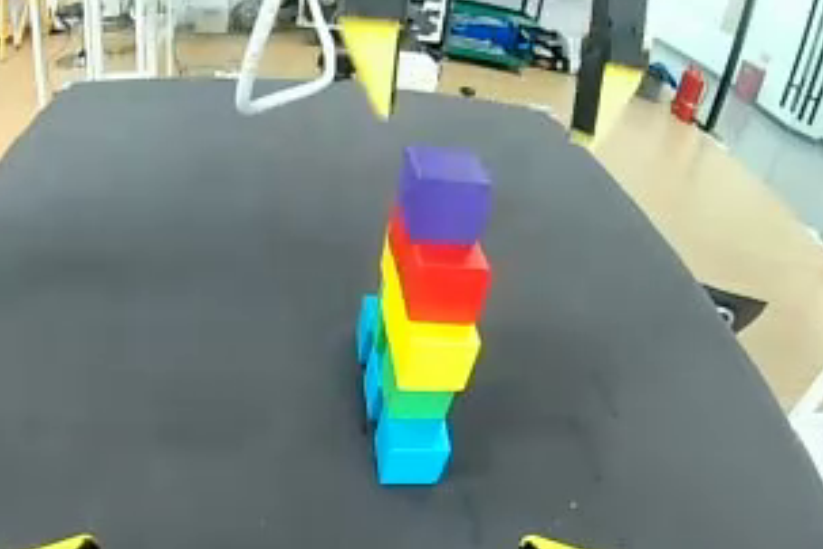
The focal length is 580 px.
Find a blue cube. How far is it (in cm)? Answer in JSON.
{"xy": [411, 447], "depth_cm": 26.9}
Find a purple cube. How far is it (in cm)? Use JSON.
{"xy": [441, 186], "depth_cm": 22.1}
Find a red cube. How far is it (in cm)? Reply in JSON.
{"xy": [449, 281], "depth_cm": 22.9}
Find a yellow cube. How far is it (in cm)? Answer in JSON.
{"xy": [430, 351], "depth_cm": 23.7}
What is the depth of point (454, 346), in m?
0.24
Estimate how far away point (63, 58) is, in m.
2.98
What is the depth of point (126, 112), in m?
0.59
